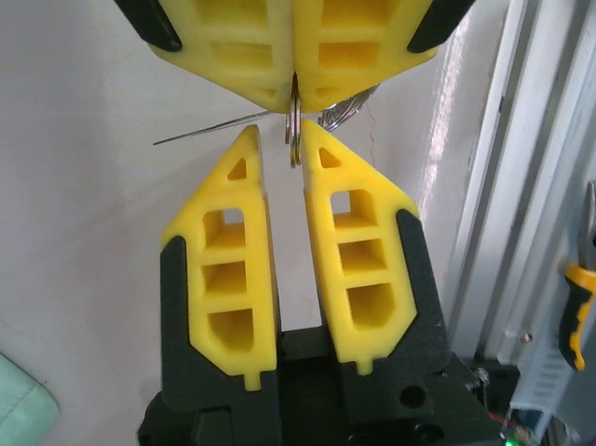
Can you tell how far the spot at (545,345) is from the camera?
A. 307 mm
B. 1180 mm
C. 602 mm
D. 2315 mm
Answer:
A
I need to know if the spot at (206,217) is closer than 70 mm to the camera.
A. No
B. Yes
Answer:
A
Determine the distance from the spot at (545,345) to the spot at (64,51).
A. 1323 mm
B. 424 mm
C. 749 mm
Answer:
B
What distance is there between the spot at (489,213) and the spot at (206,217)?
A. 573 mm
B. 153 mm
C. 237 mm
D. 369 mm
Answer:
C
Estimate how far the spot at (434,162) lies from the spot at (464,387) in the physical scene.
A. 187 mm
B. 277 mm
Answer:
A
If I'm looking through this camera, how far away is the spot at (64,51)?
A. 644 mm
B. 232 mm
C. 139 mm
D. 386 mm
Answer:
B
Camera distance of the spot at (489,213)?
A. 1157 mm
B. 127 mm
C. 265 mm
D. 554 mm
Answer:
C
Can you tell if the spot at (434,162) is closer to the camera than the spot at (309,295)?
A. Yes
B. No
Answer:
A
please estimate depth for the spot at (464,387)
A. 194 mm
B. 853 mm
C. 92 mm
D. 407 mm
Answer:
C
